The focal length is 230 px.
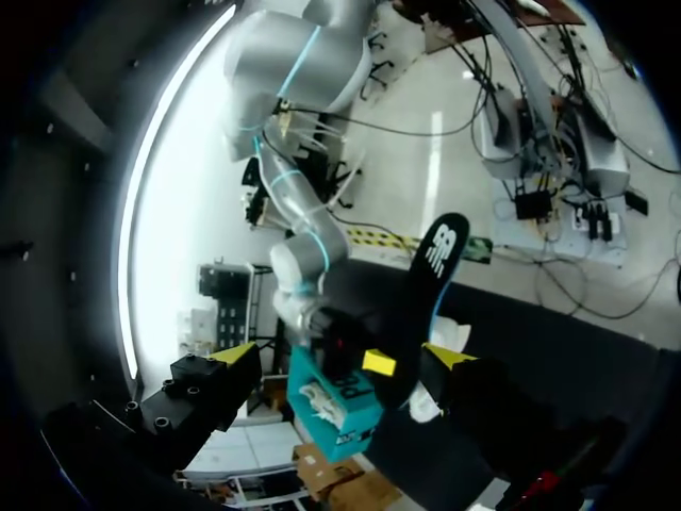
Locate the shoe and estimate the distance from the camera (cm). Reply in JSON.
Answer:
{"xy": [447, 335], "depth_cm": 40.6}

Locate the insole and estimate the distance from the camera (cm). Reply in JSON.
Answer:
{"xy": [431, 272], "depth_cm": 23.7}

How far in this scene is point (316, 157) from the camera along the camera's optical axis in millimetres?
2108

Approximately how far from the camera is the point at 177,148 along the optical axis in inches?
82.42

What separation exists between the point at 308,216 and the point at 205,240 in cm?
269.7

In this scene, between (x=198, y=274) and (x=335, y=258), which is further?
(x=198, y=274)

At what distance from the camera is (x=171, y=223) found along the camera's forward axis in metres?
2.263

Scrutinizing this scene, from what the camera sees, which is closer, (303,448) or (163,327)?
(303,448)

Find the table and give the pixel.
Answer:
[553, 352]

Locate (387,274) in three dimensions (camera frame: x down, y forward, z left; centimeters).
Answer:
(3.8, 68.9, -14.0)

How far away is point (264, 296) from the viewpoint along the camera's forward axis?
124.71 inches

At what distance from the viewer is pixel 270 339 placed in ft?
10.685

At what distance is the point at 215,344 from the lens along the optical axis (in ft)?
8.072

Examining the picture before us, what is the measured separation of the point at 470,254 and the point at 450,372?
1305 mm

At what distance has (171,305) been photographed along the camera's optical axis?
2398mm

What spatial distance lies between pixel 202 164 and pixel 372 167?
2.179 m

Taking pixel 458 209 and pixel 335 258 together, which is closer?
pixel 335 258

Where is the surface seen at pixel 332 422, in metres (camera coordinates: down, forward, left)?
(0.600, 0.688, 0.038)

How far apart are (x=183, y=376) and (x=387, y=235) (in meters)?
1.796

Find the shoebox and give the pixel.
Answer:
[335, 405]

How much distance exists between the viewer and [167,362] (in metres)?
2.410
